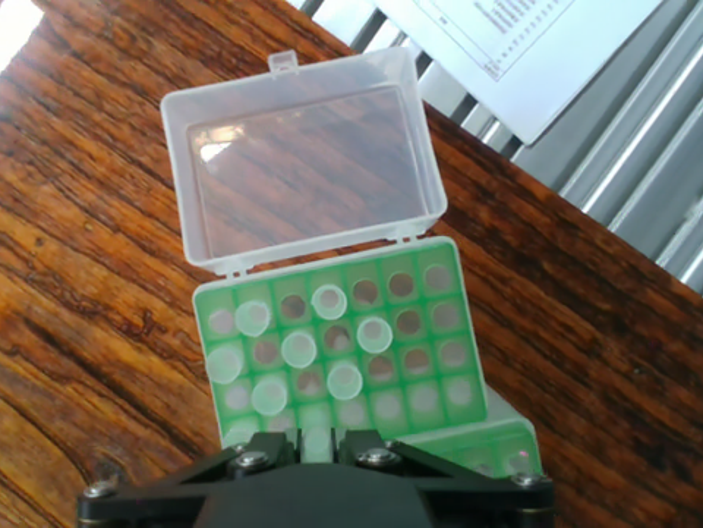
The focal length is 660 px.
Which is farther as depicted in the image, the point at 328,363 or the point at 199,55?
the point at 199,55

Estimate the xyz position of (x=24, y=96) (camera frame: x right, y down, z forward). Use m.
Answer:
(-0.211, -0.108, 0.421)

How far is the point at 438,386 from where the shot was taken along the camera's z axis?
289mm

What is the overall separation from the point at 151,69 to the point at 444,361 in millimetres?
273

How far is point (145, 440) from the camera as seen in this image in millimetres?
435

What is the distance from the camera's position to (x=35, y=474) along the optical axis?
43.4cm

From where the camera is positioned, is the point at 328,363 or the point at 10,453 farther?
the point at 10,453

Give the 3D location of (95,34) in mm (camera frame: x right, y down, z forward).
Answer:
(-164, -147, 421)

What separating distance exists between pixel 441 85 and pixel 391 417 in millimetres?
236

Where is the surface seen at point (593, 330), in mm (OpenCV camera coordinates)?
(159, 44, 441)

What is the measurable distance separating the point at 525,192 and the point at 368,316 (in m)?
0.195

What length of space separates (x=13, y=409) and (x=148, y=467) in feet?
0.315

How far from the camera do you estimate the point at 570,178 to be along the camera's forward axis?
437 mm

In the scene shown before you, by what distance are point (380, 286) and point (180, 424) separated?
21.6 cm

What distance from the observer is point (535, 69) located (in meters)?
0.430

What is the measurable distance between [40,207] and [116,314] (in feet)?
0.279

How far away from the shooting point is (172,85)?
0.424 meters

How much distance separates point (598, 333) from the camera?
17.38 inches

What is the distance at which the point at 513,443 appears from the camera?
28.8cm

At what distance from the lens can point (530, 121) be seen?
0.432 m

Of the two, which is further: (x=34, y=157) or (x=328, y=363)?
(x=34, y=157)
